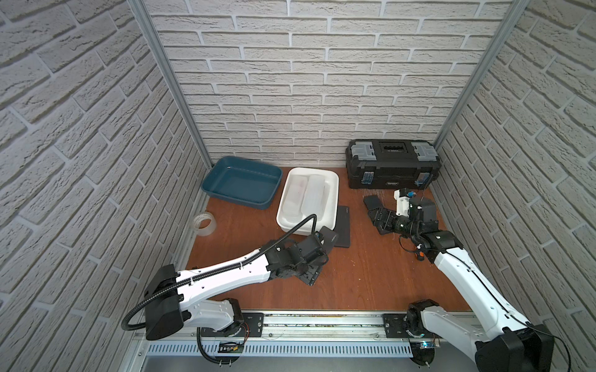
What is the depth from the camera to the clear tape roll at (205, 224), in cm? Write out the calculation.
Edge pixels: (205, 211), (205, 236)
True size ≈ 11.0 cm
Size in pixels = 236 − 211 = 25 px
Focal length ≈ 220 px
Distance from the camera = focal length × true size / size in pixels = 220 × 11.0 / 25 = 96.8 cm
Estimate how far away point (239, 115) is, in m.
1.044
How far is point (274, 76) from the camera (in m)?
0.903
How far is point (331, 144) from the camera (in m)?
1.171
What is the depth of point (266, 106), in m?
1.007
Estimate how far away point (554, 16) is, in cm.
61.2
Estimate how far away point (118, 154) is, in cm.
65.2
